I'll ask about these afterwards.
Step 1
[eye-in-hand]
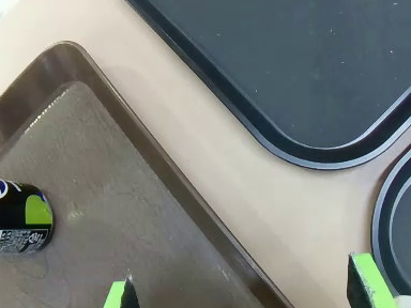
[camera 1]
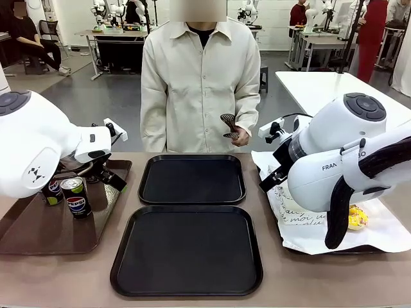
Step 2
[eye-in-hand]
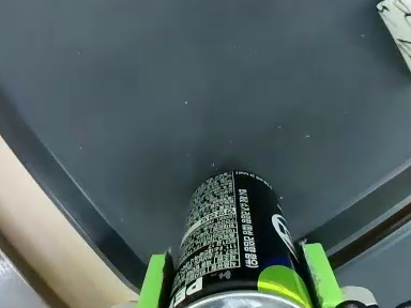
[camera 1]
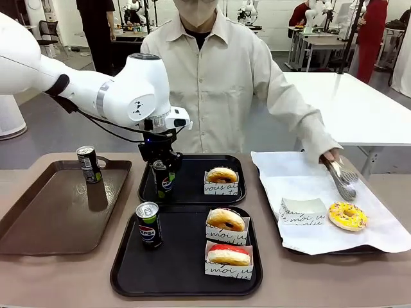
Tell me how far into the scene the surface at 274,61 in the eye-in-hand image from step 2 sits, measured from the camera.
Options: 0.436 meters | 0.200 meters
0.200 meters
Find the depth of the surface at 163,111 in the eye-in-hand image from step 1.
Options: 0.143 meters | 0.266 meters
0.266 meters
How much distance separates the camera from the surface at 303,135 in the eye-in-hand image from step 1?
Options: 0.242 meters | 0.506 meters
0.242 meters
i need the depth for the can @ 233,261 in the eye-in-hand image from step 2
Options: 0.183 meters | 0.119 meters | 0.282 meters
0.119 meters
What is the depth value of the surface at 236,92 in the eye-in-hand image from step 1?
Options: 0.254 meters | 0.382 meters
0.254 meters
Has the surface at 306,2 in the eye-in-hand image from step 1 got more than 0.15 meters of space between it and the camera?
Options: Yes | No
Yes
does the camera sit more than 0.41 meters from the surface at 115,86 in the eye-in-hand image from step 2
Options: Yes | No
No
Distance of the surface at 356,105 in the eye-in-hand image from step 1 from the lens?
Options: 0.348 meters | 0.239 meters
0.239 meters
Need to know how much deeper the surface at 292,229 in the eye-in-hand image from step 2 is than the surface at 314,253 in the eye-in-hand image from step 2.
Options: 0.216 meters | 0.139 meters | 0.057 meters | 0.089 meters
0.089 meters
